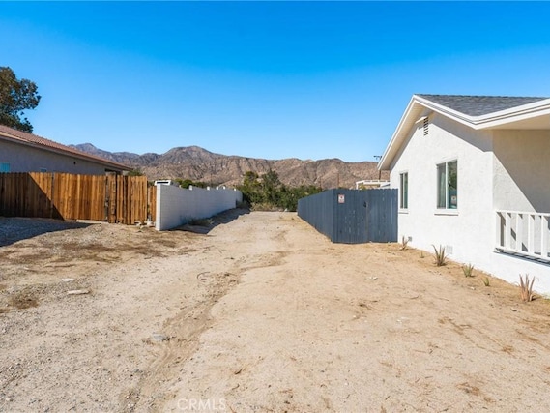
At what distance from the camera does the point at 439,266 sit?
28.4ft

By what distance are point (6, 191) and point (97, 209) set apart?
388 centimetres

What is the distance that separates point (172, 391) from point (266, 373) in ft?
2.81

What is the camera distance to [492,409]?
9.30ft

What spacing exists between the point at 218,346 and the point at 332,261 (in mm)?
5794

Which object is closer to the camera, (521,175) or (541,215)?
(541,215)

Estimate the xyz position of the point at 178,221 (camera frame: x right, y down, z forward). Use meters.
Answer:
(-4.62, 0.74, 17.05)

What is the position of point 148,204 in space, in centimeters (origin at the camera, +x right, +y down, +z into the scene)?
(-529, -8, 1496)

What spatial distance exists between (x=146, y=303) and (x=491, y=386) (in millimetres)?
4792

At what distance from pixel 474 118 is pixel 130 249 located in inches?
384

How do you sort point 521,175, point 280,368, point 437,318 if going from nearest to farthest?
point 280,368 < point 437,318 < point 521,175

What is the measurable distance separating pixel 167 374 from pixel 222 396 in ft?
2.32

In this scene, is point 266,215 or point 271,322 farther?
point 266,215

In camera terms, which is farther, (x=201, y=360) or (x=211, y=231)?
(x=211, y=231)

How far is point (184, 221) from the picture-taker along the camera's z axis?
1808 centimetres

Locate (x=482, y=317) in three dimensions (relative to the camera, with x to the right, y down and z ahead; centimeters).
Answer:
(301, 161, 502)

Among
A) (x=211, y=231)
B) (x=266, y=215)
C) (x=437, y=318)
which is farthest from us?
(x=266, y=215)

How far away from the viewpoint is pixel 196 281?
7265mm

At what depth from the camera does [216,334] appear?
4.43 metres

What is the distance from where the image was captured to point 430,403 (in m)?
2.92

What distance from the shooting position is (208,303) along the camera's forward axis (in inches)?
228

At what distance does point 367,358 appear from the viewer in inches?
146

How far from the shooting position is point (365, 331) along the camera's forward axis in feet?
14.7
